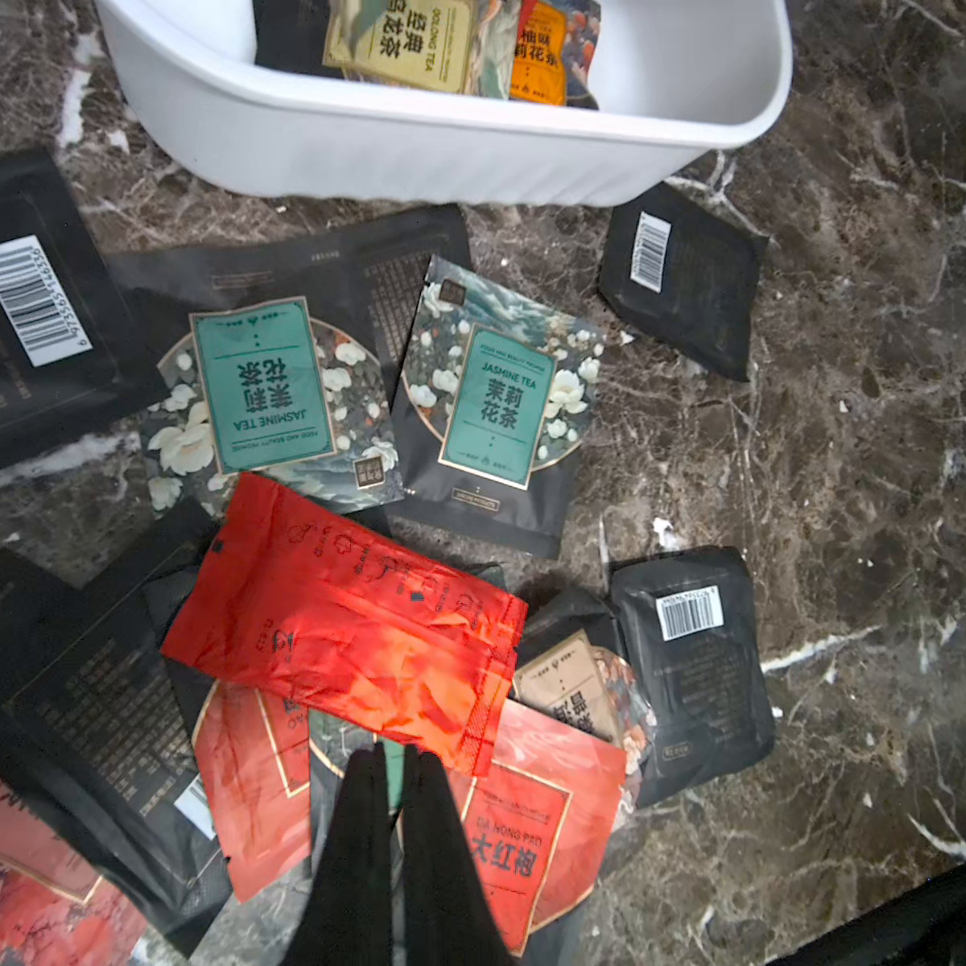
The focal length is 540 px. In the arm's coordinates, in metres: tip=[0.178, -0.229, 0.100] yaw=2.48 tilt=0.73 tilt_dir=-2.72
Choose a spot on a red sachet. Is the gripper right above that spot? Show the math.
Red sachet: at (346, 617)
Where the gripper would land: (325, 695)
Error right in the picture ≈ 0.005 m
Error up in the picture ≈ 0.021 m
Picture right, in the arm's axes = (cos(yaw), sin(yaw)) = (cos(2.48), sin(2.48)) = (-0.789, 0.614)
Picture up, in the arm's axes = (-sin(yaw), cos(yaw)) = (-0.614, -0.789)
Move = error right · picture right + error up · picture up = 0.005 · (-0.789, 0.614) + 0.021 · (-0.614, -0.789) = (-0.017, -0.013) m
Target = tip + move = (0.178, -0.229) + (-0.017, -0.013) = (0.161, -0.242) m
Length of the move = √((-0.017)² + (-0.013)²) = 0.021 m
Lined up (within 0.02 m)? 0.021 ≥ 0.02, so no
